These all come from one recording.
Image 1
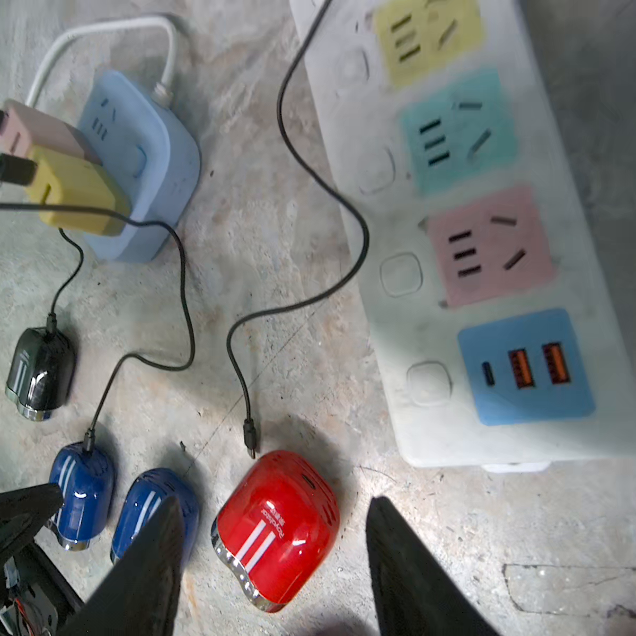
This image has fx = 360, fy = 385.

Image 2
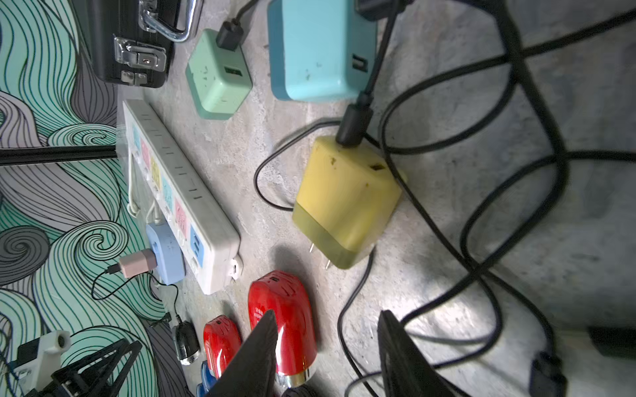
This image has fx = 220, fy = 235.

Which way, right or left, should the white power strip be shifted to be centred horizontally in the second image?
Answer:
Right
